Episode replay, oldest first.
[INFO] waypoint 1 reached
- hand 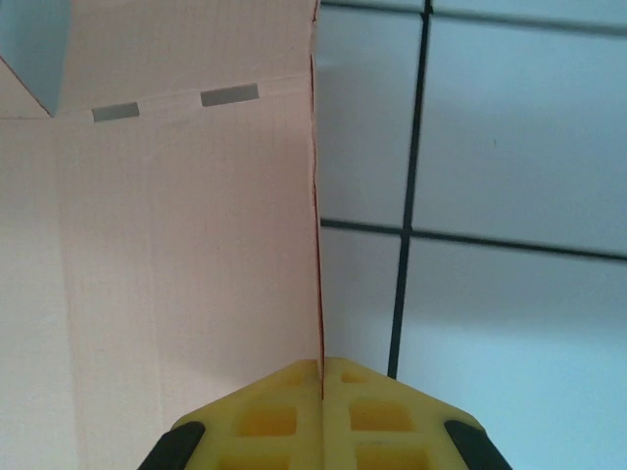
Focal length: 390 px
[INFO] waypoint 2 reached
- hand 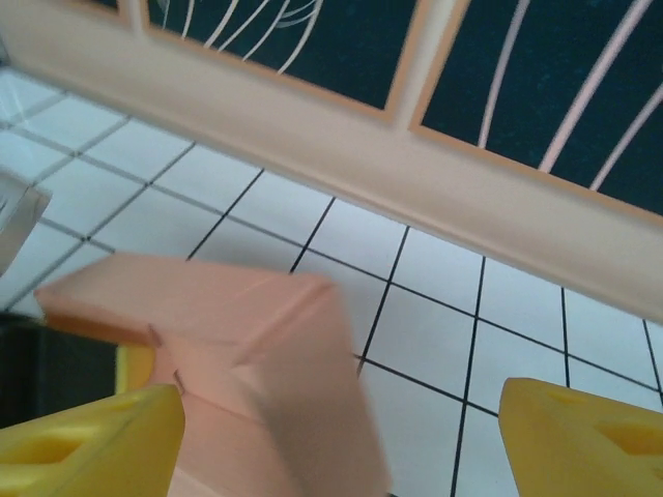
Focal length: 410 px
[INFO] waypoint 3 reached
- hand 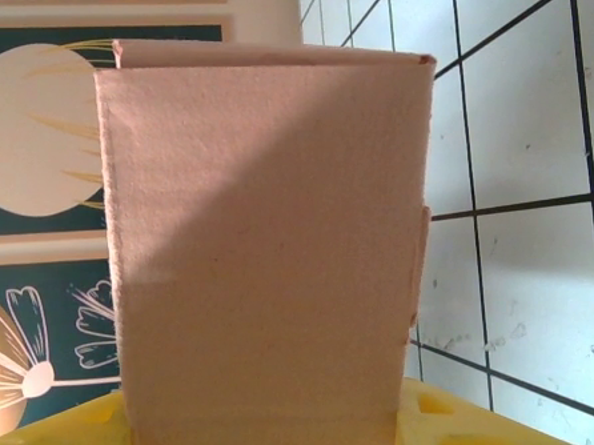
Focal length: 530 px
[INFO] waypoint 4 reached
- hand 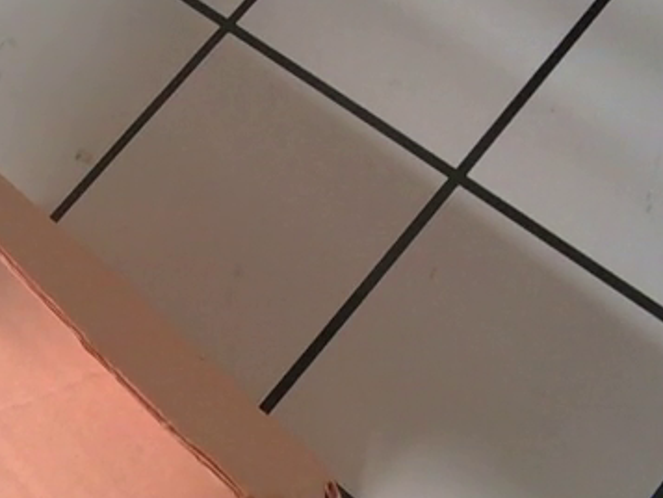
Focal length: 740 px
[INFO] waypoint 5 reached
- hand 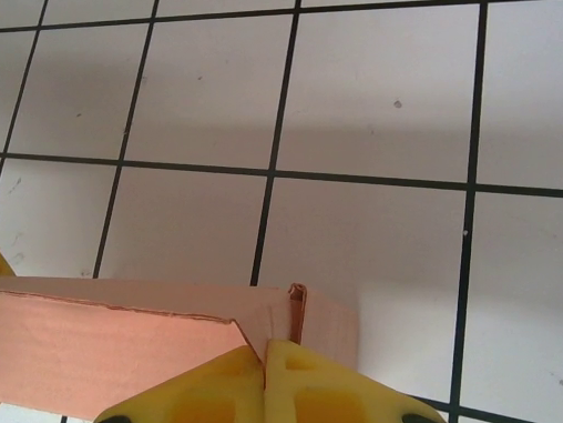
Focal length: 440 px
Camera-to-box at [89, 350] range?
Around 117 millimeters.
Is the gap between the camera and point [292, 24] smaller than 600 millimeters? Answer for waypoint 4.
Yes.
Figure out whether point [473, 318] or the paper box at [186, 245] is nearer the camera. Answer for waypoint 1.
The paper box at [186, 245].
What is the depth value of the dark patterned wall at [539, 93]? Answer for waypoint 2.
Around 395 millimeters.
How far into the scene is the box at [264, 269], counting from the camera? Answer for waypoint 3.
Around 70 millimeters.
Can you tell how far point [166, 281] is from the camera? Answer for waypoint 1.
Around 129 millimeters.
